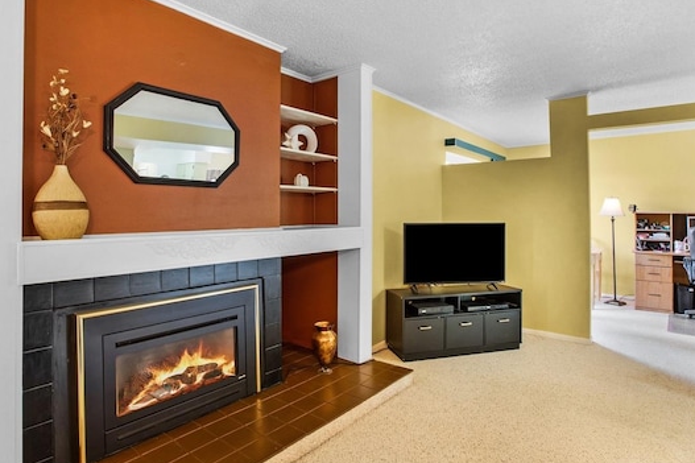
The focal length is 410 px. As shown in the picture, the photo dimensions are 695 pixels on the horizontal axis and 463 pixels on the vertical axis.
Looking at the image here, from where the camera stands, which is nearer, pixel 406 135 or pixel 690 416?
pixel 690 416

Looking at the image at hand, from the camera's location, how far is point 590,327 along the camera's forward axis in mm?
4151

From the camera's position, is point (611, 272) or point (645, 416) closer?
point (645, 416)

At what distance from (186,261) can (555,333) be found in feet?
12.5

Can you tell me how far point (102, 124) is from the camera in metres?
2.10

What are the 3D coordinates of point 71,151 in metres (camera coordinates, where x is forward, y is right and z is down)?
(1.93, -1.29, -0.38)

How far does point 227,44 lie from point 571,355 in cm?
390

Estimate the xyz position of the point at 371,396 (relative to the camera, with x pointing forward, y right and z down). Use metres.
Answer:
(2.83, 0.16, 1.10)

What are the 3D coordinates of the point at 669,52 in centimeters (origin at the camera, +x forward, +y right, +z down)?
(294, 238, -132)

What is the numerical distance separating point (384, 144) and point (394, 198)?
568 mm

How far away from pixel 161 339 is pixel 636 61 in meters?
3.91

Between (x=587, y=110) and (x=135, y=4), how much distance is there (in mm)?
4030

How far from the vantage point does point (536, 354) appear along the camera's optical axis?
3.88 metres

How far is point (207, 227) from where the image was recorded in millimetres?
2581

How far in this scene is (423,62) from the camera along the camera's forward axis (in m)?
3.25

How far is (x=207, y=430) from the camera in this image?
2362 mm

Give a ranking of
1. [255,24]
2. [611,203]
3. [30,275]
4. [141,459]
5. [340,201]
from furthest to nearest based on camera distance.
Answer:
[611,203] → [340,201] → [255,24] → [141,459] → [30,275]

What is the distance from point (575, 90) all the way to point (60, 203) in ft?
14.0

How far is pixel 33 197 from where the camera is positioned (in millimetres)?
1891

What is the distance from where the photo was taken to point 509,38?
2774mm

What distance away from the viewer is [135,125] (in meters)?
2.22

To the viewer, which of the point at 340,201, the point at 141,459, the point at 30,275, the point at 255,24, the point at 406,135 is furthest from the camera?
the point at 406,135

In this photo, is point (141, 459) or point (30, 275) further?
point (141, 459)
